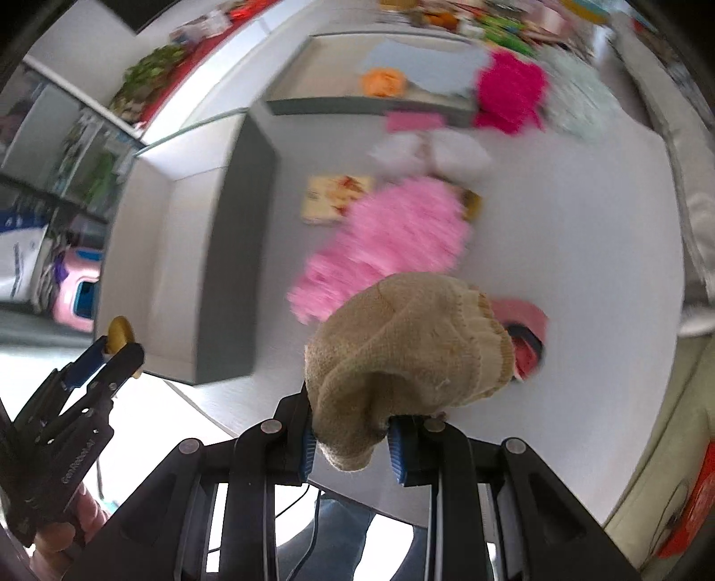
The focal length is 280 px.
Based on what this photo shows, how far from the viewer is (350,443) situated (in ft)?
0.283

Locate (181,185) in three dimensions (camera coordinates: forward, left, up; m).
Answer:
(0.339, 0.263, 0.185)

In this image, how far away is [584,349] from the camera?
0.219m

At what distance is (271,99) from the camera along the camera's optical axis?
12.21 inches

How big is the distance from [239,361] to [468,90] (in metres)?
0.421

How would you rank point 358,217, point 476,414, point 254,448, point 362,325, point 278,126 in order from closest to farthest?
point 254,448
point 362,325
point 358,217
point 476,414
point 278,126

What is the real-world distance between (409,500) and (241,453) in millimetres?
259

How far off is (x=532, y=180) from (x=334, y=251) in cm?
25.3

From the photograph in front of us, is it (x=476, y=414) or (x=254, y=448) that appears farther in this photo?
(x=476, y=414)

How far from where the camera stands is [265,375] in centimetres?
28.4

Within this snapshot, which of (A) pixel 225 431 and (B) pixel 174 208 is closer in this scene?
(A) pixel 225 431

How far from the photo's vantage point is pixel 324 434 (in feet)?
0.275

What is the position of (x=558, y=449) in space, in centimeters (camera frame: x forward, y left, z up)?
(20.9, -23.0, -16.1)

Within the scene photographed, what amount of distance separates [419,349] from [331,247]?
0.162 metres

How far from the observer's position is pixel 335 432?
8.4cm

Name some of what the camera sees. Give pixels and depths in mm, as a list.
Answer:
- beige sock [402,348]: 78 mm
- pink fluffy cloth [393,241]: 197 mm
- bench [581,223]: 233 mm

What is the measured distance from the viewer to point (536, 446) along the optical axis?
0.712 feet

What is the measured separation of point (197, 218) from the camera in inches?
12.79
